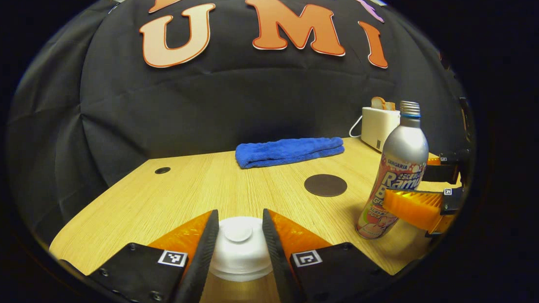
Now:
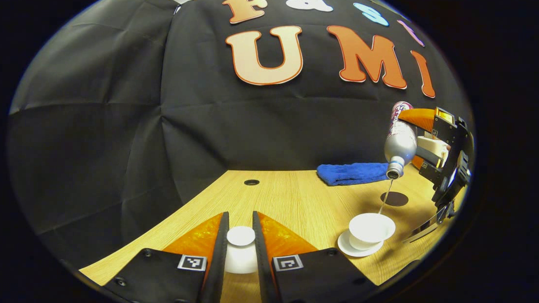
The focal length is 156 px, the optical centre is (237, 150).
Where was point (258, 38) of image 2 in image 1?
[169, 22]
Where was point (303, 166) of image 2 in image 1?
[221, 147]
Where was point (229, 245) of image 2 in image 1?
on the gripper
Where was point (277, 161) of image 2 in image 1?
[192, 145]
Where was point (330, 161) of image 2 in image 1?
[252, 139]
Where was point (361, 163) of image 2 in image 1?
[290, 140]
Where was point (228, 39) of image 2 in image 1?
[141, 28]
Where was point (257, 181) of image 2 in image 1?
[169, 169]
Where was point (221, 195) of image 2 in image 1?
[127, 187]
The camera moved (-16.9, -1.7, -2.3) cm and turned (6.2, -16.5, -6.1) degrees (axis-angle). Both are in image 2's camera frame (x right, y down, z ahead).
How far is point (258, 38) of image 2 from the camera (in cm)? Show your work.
Match in image 1: (169, 22)
Lens distortion: too large to triangulate
Depth by eye ~ 47.4 cm
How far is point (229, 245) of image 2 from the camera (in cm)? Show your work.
Match in image 1: it moves with the camera, so can't triangulate
Depth by eye ~ 9.7 cm
